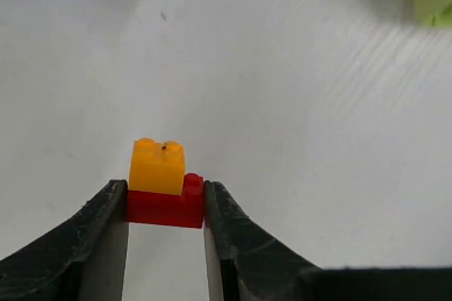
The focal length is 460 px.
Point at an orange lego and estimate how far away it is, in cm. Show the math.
Location: (157, 166)
Endpoints: (132, 163), (183, 169)
Size in pixels = √((183 − 132)² + (169 − 163)²) = 51 px
Physical size ≈ 1.5 cm
Depth = focal length × physical size / size in pixels = 460 × 1.5 / 51 = 13.5 cm
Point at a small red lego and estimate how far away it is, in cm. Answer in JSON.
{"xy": [162, 209], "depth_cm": 13.6}
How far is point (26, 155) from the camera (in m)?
0.23
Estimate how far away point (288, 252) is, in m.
0.09
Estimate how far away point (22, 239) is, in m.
0.24
